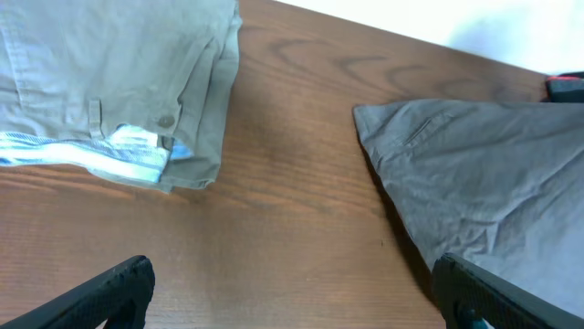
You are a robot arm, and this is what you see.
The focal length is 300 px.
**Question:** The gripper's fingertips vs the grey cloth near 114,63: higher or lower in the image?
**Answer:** Lower

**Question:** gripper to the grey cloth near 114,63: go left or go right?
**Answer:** Left

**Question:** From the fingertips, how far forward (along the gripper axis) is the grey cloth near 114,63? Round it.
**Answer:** 29 centimetres

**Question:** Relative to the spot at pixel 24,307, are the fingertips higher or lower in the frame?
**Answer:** Higher

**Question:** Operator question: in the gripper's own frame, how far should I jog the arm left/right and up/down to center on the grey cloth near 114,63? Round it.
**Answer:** 21 centimetres to the left, 3 centimetres up

